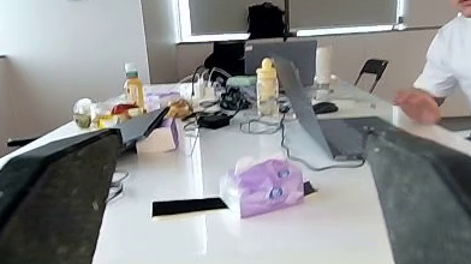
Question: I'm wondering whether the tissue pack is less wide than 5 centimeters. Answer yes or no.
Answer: No

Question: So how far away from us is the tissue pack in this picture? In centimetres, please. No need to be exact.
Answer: 57

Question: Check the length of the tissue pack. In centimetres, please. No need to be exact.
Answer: 14

